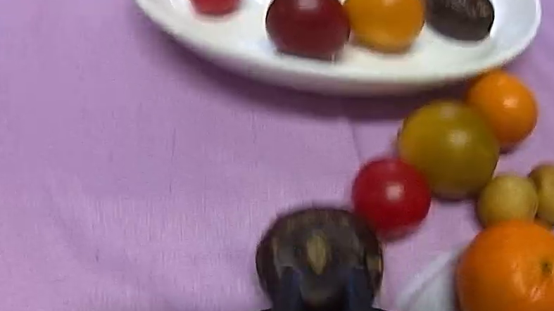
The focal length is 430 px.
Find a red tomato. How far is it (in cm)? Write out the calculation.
Position in the image: (391, 195)
Edges: (362, 166), (418, 224)
Size in the image = √((418 − 362)² + (224 − 166)²) = 81 px
True size ≈ 2.9 cm
Depth = focal length × true size / size in the image = 430 × 2.9 / 81 = 15.4 cm
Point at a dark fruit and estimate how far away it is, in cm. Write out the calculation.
Position in the image: (305, 21)
Edges: (266, 11), (350, 28)
Size in the image = √((350 − 266)² + (28 − 11)²) = 86 px
True size ≈ 3.9 cm
Depth = focal length × true size / size in the image = 430 × 3.9 / 86 = 19.5 cm
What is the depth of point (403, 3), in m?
0.197
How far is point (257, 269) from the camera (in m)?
0.142
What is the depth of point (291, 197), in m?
0.172
